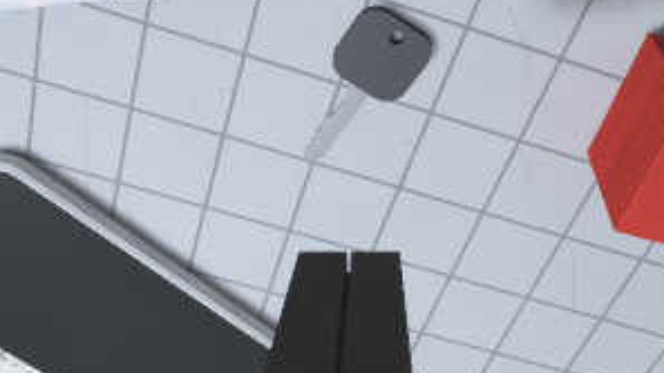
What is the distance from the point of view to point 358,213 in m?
0.256

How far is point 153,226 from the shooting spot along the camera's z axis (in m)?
0.266

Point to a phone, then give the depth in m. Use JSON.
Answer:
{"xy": [79, 295], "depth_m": 0.275}

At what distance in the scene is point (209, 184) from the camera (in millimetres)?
255

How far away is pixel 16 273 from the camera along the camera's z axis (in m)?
0.271

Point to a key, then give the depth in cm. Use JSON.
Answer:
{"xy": [372, 68], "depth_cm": 22.4}

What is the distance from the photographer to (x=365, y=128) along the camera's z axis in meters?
0.239

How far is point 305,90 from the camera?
0.233 m

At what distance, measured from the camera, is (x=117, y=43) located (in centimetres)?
23.0
